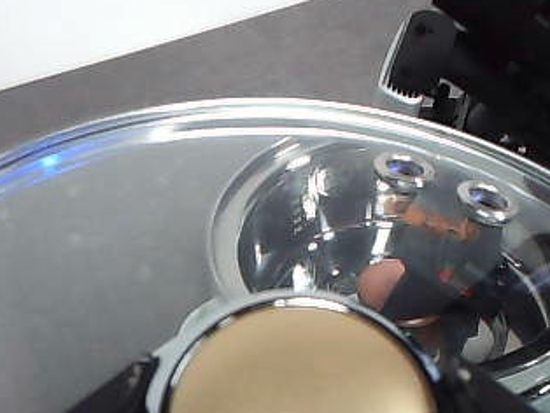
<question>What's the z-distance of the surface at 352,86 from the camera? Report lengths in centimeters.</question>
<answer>82 centimeters</answer>
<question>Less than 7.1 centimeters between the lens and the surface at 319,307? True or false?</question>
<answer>false</answer>
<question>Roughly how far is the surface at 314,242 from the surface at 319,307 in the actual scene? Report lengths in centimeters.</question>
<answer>9 centimeters</answer>
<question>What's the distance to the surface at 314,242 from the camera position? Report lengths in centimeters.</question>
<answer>20 centimeters</answer>
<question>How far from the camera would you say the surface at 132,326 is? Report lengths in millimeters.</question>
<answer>183 millimeters</answer>
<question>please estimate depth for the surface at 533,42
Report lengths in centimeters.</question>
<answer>34 centimeters</answer>
